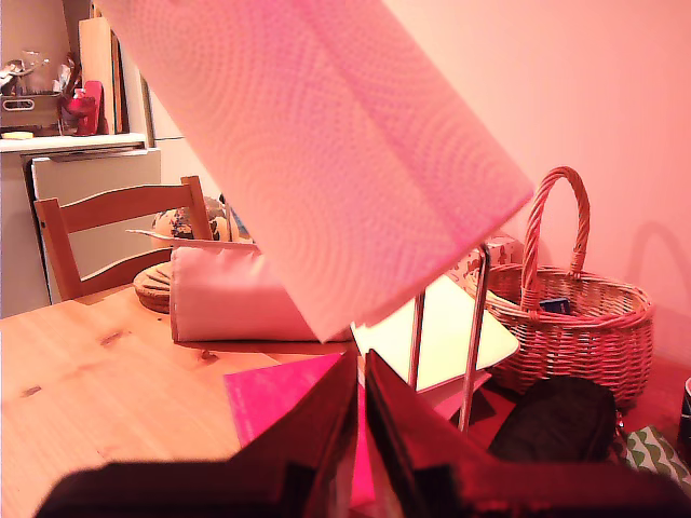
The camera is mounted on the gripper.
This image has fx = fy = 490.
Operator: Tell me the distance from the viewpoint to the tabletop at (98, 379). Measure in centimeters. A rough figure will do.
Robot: 61cm
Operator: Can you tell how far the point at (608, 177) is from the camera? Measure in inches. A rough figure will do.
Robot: 26in
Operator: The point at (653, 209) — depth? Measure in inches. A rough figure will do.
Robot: 25in
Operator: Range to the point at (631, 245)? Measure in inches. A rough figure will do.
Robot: 27in
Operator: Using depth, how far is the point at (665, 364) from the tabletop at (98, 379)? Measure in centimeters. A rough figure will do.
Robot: 73cm
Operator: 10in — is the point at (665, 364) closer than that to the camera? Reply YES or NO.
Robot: NO
